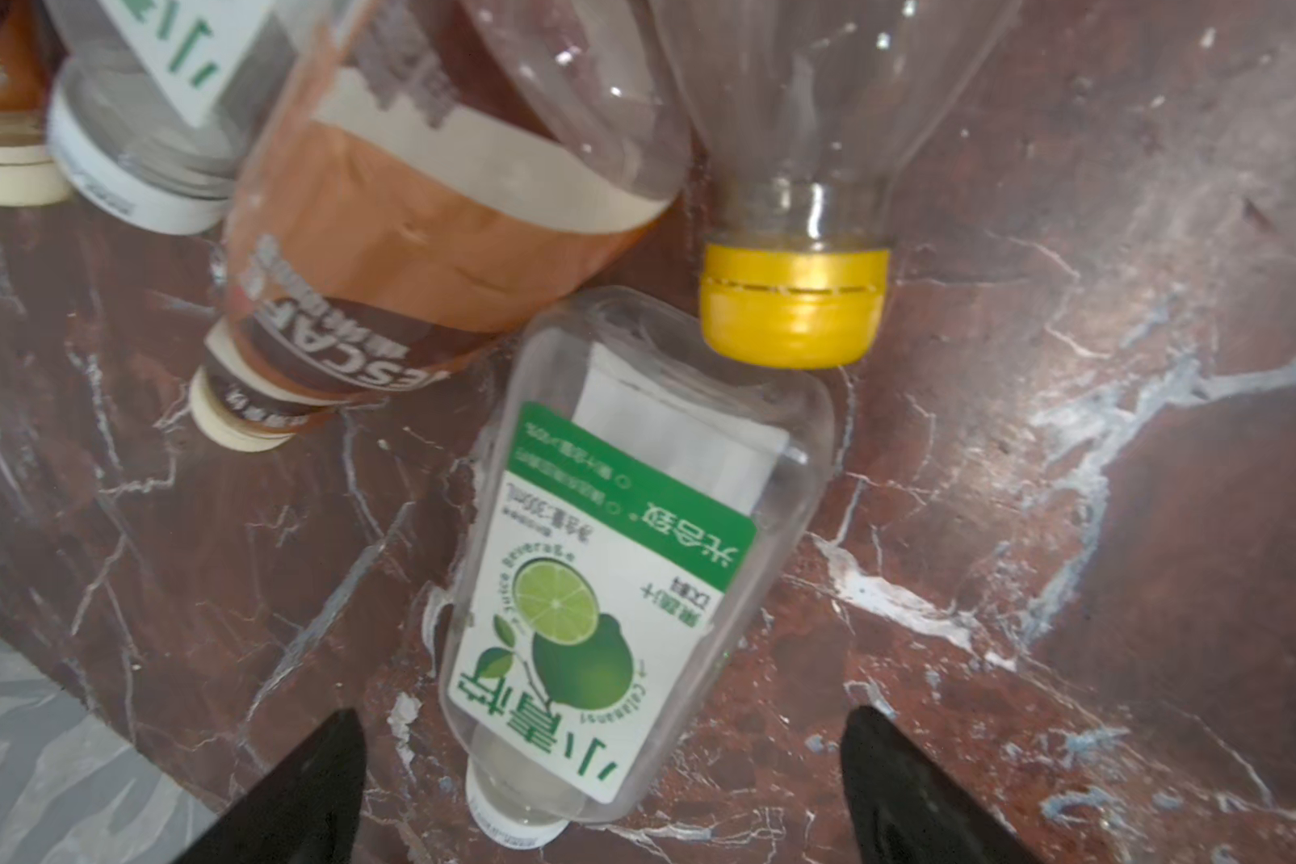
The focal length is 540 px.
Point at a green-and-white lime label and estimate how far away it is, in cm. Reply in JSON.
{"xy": [614, 588], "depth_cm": 11.8}
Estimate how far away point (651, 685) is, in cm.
12.3
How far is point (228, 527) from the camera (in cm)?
24.1
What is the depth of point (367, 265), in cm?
8.9
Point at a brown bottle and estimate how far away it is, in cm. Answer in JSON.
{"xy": [379, 285], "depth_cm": 9.2}
